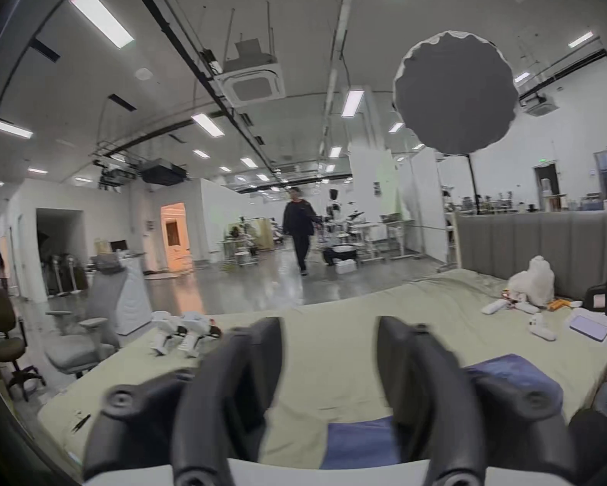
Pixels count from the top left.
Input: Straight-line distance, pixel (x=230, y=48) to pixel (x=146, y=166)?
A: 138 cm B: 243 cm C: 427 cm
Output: C
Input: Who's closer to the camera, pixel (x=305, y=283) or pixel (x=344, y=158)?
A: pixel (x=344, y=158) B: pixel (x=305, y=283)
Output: B
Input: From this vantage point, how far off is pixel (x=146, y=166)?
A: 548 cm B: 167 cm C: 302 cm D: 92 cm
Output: A
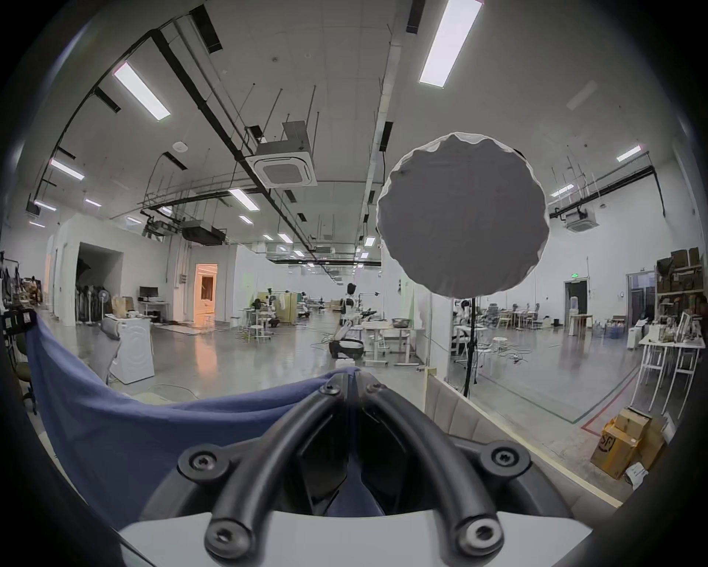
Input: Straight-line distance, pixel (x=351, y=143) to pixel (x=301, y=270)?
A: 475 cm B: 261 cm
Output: A
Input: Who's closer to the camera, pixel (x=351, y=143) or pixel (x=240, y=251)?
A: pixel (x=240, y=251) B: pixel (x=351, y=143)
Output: B
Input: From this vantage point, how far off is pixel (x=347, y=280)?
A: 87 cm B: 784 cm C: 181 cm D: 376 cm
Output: B
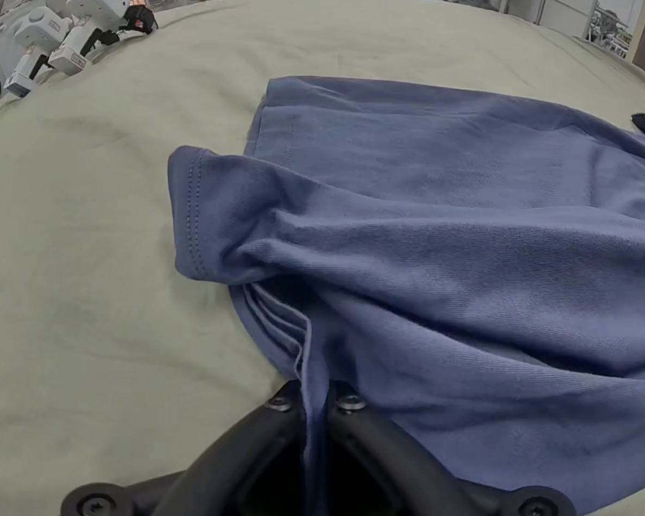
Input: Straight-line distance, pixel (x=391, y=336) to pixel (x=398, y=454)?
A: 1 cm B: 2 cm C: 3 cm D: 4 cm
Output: D
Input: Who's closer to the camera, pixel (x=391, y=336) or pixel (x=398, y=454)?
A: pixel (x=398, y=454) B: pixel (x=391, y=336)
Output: A
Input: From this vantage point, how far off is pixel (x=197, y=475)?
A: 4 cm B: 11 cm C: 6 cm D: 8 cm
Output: C
